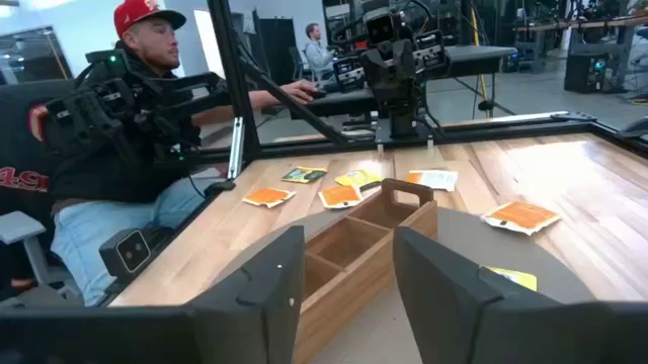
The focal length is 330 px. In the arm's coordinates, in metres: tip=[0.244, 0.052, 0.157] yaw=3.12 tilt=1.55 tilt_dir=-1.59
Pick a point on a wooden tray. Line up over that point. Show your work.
Wooden tray: pixel (356, 262)
Spot straight below the gripper: below the picture
Gap right in the picture ≈ 0.006 m
Gap up in the picture ≈ 0.158 m
Picture right, in the arm's axes = (cos(yaw), sin(yaw)) = (cos(3.12), sin(3.12)) = (-1.000, 0.022)
Picture up, in the arm's axes = (-sin(yaw), cos(yaw)) = (-0.022, -1.000)
Move = gap right × picture right + gap up × picture up = 0.006 × (-1.000, 0.022) + 0.158 × (-0.022, -1.000) = (-0.009, -0.158) m
Target = tip + move = (0.244, 0.052) + (-0.009, -0.158) = (0.235, -0.106) m
Distance to move = √((-0.009)² + (-0.158)²) = 0.158 m
Lined up before the move (within 0.02 m)? 0.158 ≥ 0.02, so no
